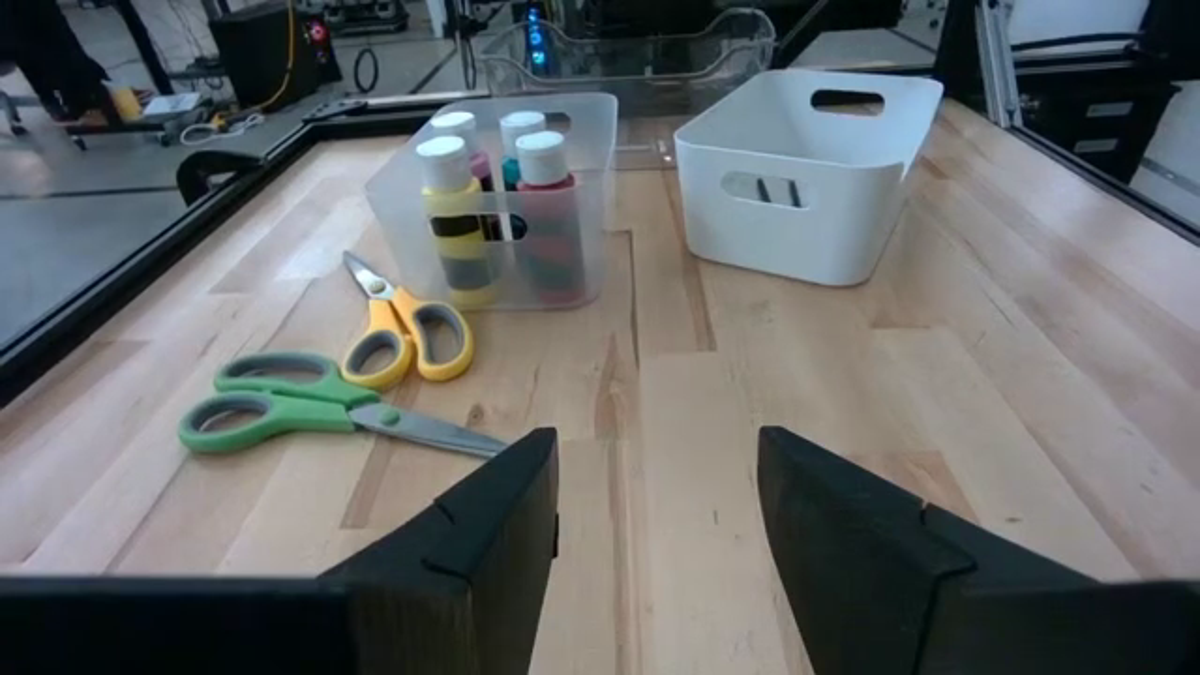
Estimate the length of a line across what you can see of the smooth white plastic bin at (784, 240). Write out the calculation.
Physical span ≈ 13.0 cm
Opposite edges: (679, 167), (905, 184)
Apparent span = √((905 - 679)² + (184 - 167)²) = 227 px
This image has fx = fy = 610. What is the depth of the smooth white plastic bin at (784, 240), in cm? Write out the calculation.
Distance = focal length · physical span / apparent span = 610 · 13.0 / 227 = 34.9 cm
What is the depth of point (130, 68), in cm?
378.8
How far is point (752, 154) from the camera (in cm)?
34.9
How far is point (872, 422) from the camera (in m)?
0.284
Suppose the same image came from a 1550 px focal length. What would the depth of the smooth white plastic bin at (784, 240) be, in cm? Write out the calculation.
Distance = focal length · physical span / apparent span = 1550 · 13.0 / 227 = 88.8 cm
